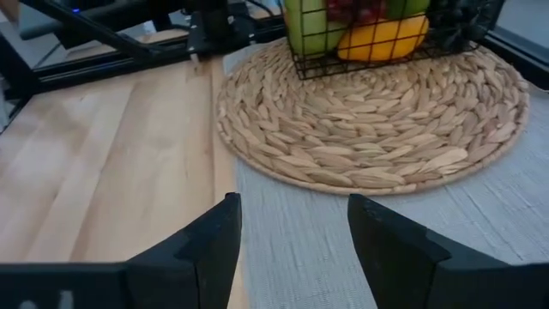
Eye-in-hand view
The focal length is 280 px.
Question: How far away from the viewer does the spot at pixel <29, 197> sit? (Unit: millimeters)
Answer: about 318 millimeters

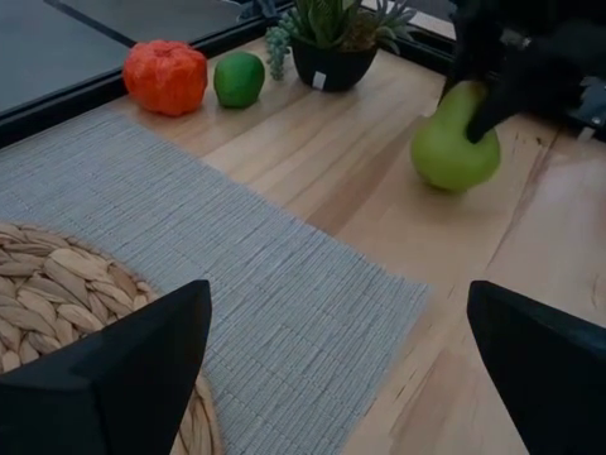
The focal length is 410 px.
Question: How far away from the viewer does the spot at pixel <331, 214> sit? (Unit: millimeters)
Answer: about 345 millimeters

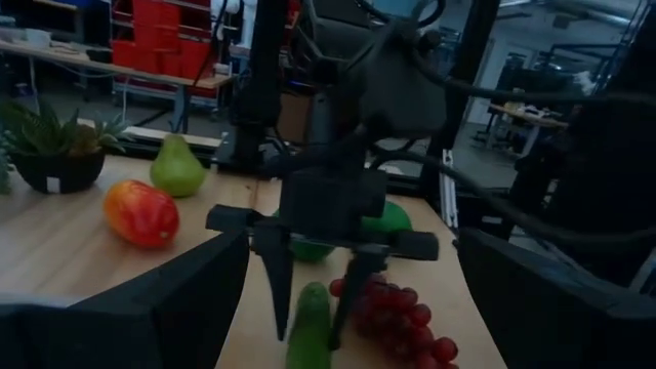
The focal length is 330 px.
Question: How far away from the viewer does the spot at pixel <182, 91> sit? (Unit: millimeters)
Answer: about 2287 millimeters

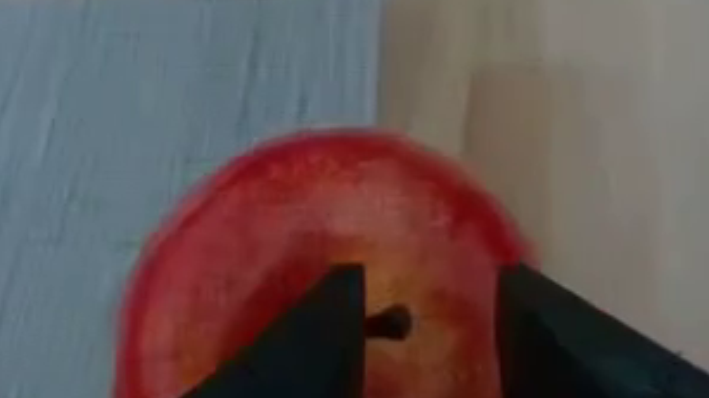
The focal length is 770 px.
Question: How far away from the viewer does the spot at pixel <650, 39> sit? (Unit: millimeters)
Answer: about 201 millimeters

